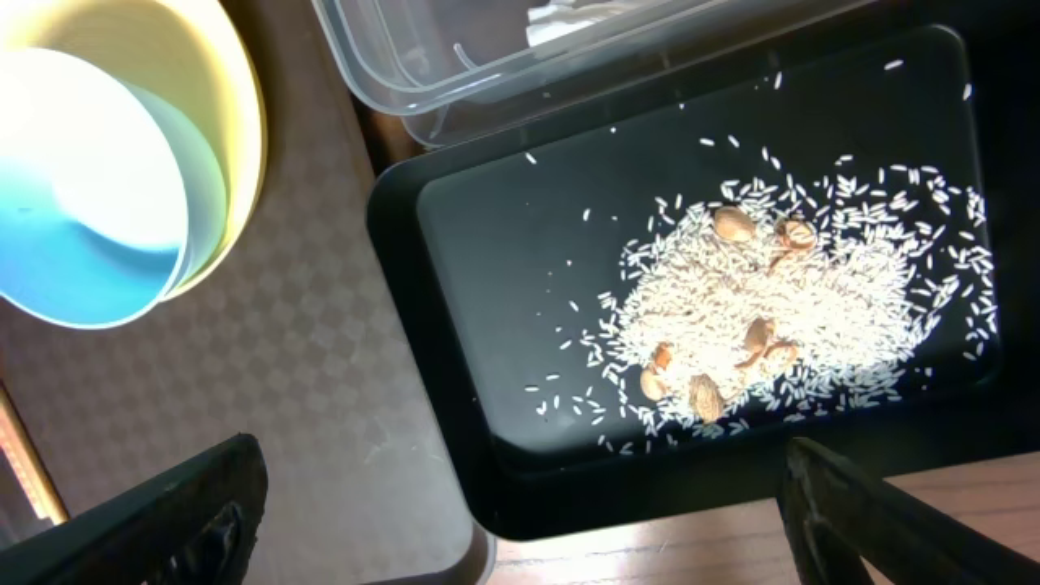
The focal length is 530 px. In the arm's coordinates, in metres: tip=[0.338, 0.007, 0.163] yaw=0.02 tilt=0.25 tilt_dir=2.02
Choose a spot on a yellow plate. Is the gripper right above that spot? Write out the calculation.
Yellow plate: at (164, 43)
Spot straight below the gripper: (552, 291)
Offset right in the image ~ -0.188 m
Offset up in the image ~ 0.119 m
Image right, in the arm's axes = (cos(yaw), sin(yaw)) = (cos(0.02), sin(0.02)) = (1.000, 0.020)
Image up, in the arm's axes = (-sin(yaw), cos(yaw)) = (-0.020, 1.000)
Move = offset right * image right + offset up * image up = -0.188 * (1.000, 0.020) + 0.119 * (-0.020, 1.000) = (-0.190, 0.115) m
Target = tip + move = (0.338, 0.007) + (-0.190, 0.115) = (0.148, 0.122) m
Distance to move = sqrt((-0.190)**2 + 0.115**2) = 0.222 m
Lined up (within 0.02 m)? 0.222 >= 0.02, so no
